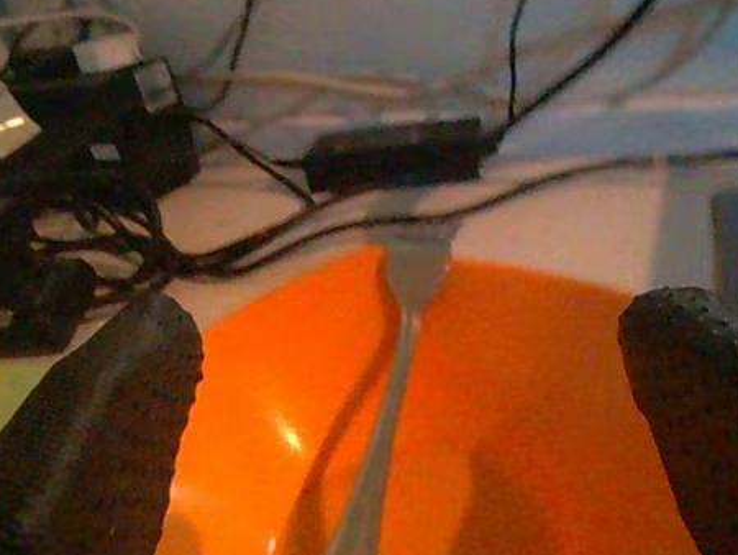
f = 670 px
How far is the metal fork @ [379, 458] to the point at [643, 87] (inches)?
13.3 inches.
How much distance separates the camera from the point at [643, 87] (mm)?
431 millimetres.
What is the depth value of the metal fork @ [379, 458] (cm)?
20.8 centimetres.
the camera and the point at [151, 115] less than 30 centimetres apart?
No.
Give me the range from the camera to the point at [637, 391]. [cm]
10.0 centimetres.
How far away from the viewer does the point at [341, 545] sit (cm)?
19.1 centimetres.
